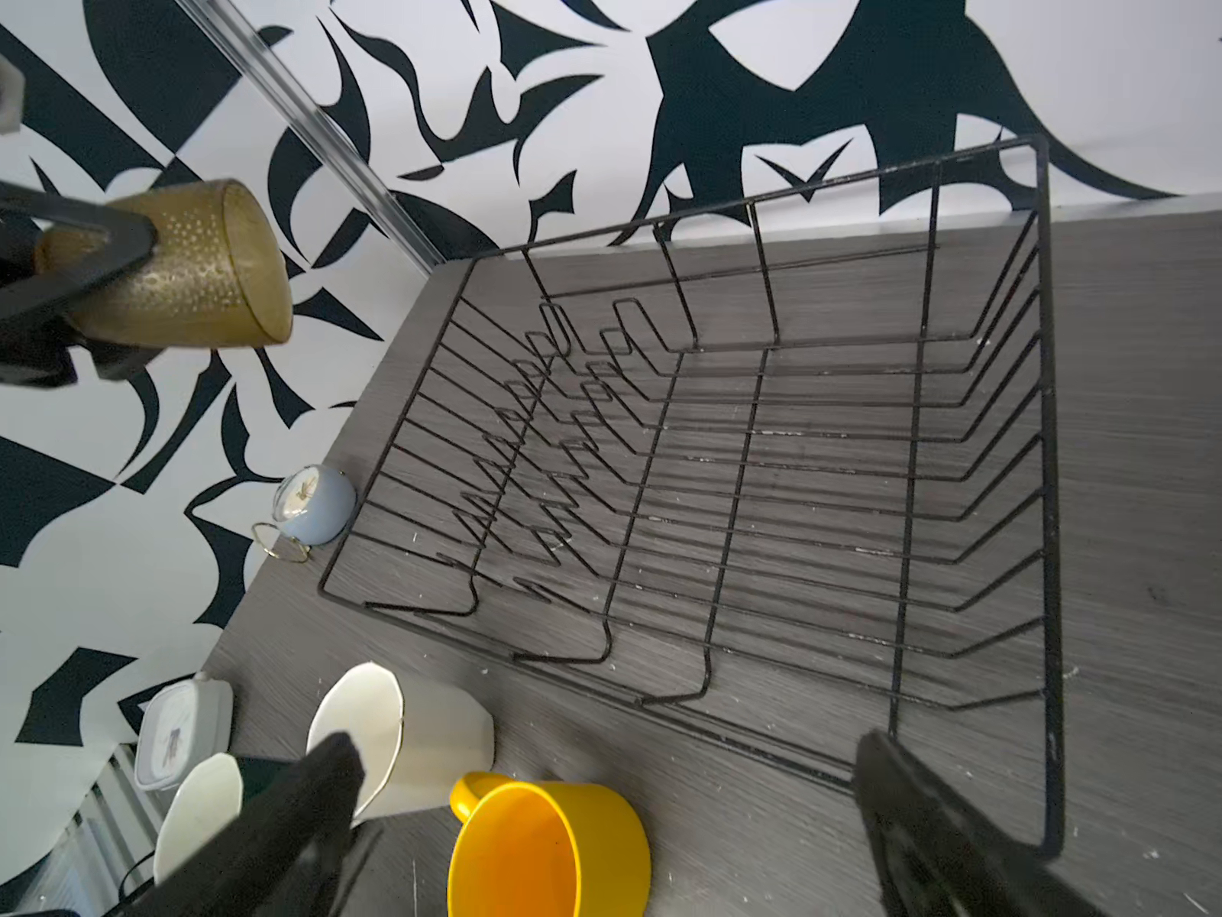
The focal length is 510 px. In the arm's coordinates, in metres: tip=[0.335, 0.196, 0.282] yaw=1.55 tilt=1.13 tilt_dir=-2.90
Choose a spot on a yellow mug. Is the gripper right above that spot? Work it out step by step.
Yellow mug: pixel (553, 854)
Going straight down, the gripper lands at: (827, 807)
Gap right in the picture ≈ -0.170 m
Gap up in the picture ≈ -0.021 m
Picture right, in the arm's axes = (cos(yaw), sin(yaw)) = (cos(1.55), sin(1.55)) = (0.021, 1.000)
Picture up, in the arm's axes = (-sin(yaw), cos(yaw)) = (-1.000, 0.021)
Move = gap right × picture right + gap up × picture up = -0.170 × (0.021, 1.000) + (-0.021) × (-1.000, 0.021) = (0.017, -0.170) m
Target = tip + move = (0.335, 0.196) + (0.017, -0.170) = (0.352, 0.026) m
Distance to move = √(0.017² + (-0.170)²) = 0.171 m
Lined up (within 0.02 m)? 0.171 ≥ 0.02, so no
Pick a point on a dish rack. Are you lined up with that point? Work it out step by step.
Dish rack: pixel (711, 498)
Going straight down, the gripper lands at: (827, 807)
Gap right in the picture ≈ -0.041 m
Gap up in the picture ≈ 0.196 m
Picture right, in the arm's axes = (cos(yaw), sin(yaw)) = (cos(1.55), sin(1.55)) = (0.021, 1.000)
Picture up, in the arm's axes = (-sin(yaw), cos(yaw)) = (-1.000, 0.021)
Move = gap right × picture right + gap up × picture up = -0.041 × (0.021, 1.000) + 0.196 × (-1.000, 0.021) = (-0.197, -0.037) m
Target = tip + move = (0.335, 0.196) + (-0.197, -0.037) = (0.138, 0.159) m
Distance to move = √((-0.197)² + (-0.037)²) = 0.200 m
Lined up (within 0.02 m)? 0.200 ≥ 0.02, so no
